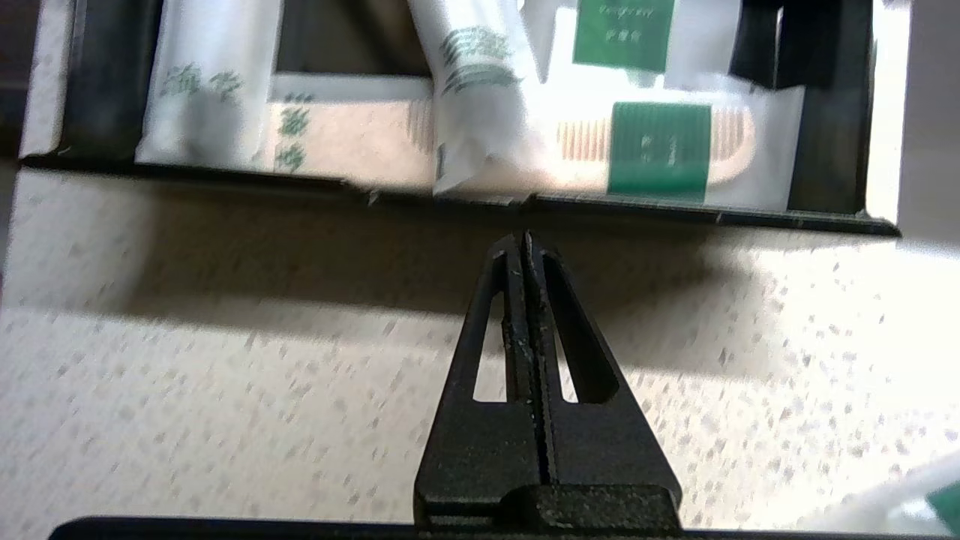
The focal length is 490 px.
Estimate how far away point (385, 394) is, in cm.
16.9
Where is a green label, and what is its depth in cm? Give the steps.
Position in the image: (660, 151)
Opposite edges: (610, 147), (710, 153)
Apparent size = sqrt((710 - 610)**2 + (153 - 147)**2) = 100 px
Physical size ~ 2.9 cm
Distance = focal length * physical size / apparent size = 490 * 2.9 / 100 = 14.2 cm
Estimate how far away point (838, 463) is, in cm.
16.1
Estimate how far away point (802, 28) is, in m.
0.140
